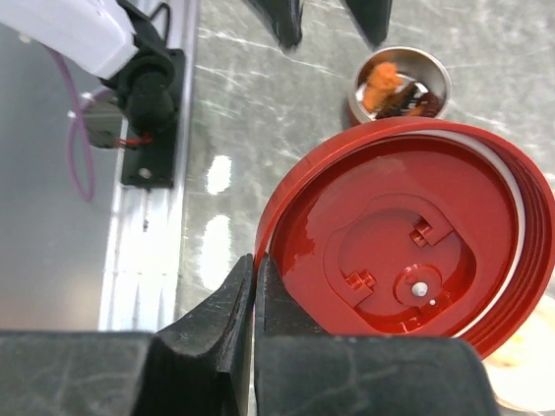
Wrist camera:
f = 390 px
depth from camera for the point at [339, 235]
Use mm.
That's 148 mm.
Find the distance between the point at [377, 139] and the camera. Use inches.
The depth is 5.0 in.
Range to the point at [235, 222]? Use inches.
That's 18.6 in.
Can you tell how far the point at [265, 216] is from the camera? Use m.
0.140 m.
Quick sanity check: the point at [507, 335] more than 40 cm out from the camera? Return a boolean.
False
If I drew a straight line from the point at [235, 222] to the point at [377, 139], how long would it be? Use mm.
Estimated: 359 mm.
